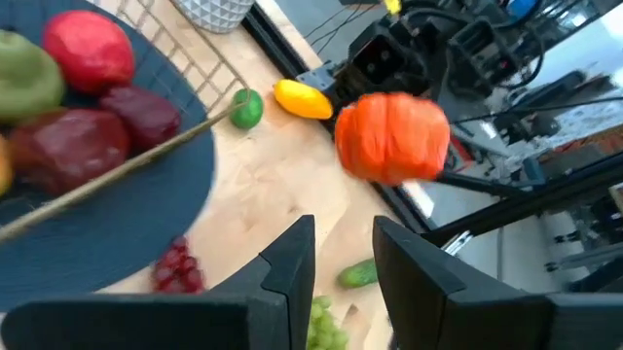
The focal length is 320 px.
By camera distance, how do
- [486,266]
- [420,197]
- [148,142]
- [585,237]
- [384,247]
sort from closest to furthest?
[384,247] < [148,142] < [420,197] < [486,266] < [585,237]

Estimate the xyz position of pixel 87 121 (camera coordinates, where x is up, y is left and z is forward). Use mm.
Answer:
(50, 201, 277)

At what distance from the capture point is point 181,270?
11.93 inches

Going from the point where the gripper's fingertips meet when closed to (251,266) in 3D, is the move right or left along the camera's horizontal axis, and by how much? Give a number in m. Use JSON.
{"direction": "left", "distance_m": 0.024}

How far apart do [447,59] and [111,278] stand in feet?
1.205

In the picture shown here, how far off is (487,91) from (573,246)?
17.994 ft

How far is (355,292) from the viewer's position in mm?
491

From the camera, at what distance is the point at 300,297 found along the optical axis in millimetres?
75

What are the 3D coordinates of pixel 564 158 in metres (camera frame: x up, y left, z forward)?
(0.219, -2.897, 3.613)

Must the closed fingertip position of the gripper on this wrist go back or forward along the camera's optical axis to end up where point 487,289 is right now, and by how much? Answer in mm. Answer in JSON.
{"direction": "back", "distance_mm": 50}

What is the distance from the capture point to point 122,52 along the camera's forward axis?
337 mm

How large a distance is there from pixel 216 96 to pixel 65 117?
0.245 metres

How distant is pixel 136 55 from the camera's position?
426mm

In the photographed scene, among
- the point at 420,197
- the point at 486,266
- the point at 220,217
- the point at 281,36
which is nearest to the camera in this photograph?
the point at 220,217

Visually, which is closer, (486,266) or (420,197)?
(420,197)

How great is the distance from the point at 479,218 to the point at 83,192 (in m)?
0.618

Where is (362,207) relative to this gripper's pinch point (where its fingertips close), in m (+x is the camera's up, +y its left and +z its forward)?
(-0.038, -0.083, 0.496)

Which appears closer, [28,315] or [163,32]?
[28,315]

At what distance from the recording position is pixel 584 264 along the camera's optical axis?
382.7 cm

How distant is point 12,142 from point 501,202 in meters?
0.671

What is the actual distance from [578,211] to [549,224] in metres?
0.405

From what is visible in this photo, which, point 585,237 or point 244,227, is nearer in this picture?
point 244,227

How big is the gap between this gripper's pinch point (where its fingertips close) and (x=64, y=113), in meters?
0.289

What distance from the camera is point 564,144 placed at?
13.386ft

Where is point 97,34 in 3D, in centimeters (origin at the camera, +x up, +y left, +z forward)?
(14.7, 22.1, 31.8)

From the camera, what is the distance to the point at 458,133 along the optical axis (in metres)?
1.027

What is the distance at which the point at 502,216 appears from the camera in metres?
0.574
